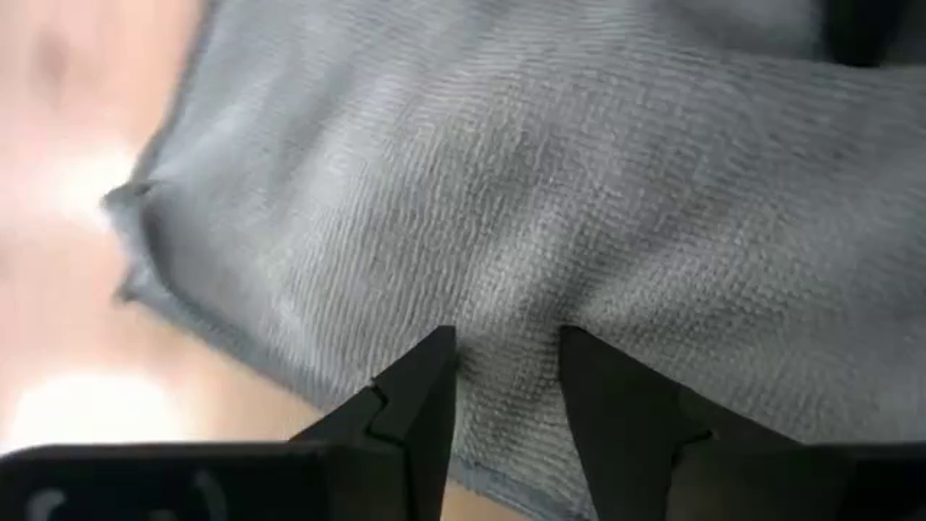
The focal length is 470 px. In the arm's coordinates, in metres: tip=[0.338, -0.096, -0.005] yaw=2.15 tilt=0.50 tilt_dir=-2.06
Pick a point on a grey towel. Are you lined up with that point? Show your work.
Grey towel: at (510, 313)
Where the gripper would land: (510, 347)
Error right in the image ~ 0.002 m
Error up in the image ~ 0.008 m
Image right, in the arm's axes = (cos(yaw), sin(yaw)) = (cos(2.15), sin(2.15)) = (-0.547, 0.837)
Image up, in the arm's axes = (-sin(yaw), cos(yaw)) = (-0.837, -0.547)
Move = error right * image right + error up * image up = 0.002 * (-0.547, 0.837) + 0.008 * (-0.837, -0.547) = (-0.008, -0.003) m
Goal = tip + move = (0.338, -0.096) + (-0.008, -0.003) = (0.330, -0.099) m
Distance to move = sqrt((-0.008)**2 + (-0.003)**2) = 0.009 m
Lined up (within 0.02 m)? 0.009 < 0.02, so yes
